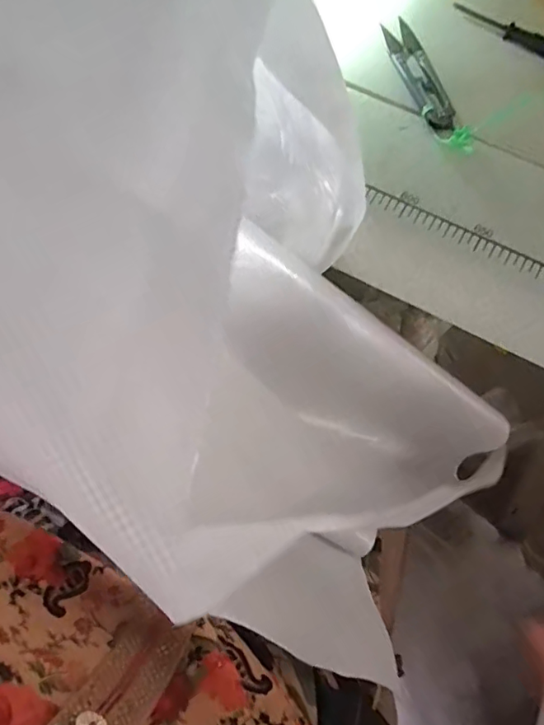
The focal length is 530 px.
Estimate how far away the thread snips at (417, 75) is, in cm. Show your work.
Opposite edges: (398, 20), (454, 129)
True size ≈ 8.1 cm
Size in pixels = √((454 - 398)² + (129 - 20)²) = 123 px
Distance = focal length · true size / size in pixels = 530 · 8.1 / 123 = 34.9 cm
